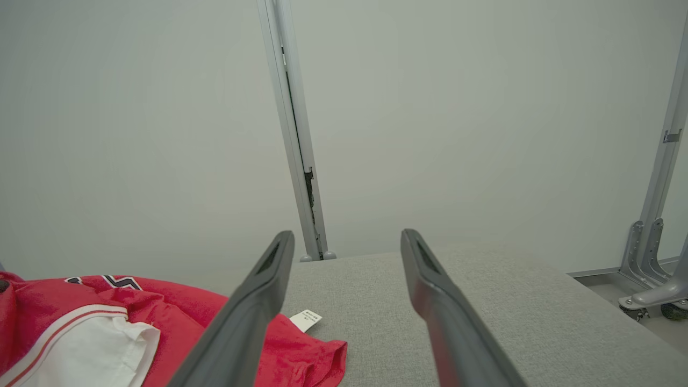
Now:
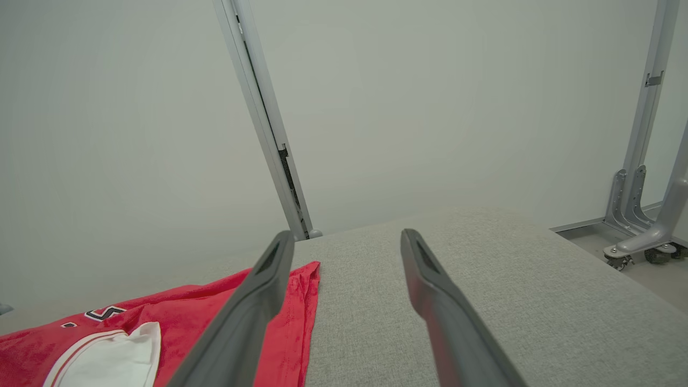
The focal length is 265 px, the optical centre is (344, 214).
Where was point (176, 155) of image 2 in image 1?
[208, 167]
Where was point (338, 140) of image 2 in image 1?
[361, 168]
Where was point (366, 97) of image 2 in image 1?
[392, 131]
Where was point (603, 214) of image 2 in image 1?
[618, 264]
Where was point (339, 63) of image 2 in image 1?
[370, 98]
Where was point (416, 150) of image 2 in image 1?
[436, 184]
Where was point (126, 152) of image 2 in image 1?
[162, 160]
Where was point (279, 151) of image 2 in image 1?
[305, 173]
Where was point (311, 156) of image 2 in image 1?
[334, 180]
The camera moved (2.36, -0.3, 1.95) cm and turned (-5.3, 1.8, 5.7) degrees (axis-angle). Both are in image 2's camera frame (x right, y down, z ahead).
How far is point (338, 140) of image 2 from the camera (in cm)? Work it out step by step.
Match in image 1: (361, 168)
Lens distortion: small
With the camera's turn undone = (361, 168) rotated by (5.3, -1.8, -5.7) degrees = (347, 141)
Disparity in x = 347 - 338 = 9 px, too small to triangulate
Depth by eye ~ 68.5 cm
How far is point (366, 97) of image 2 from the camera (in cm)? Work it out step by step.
Match in image 1: (392, 131)
Lens distortion: small
With the camera's turn undone = (392, 131) rotated by (5.3, -1.8, -5.7) degrees = (375, 100)
Disparity in x = 375 - 366 = 9 px, too small to triangulate
Depth by eye ~ 64.7 cm
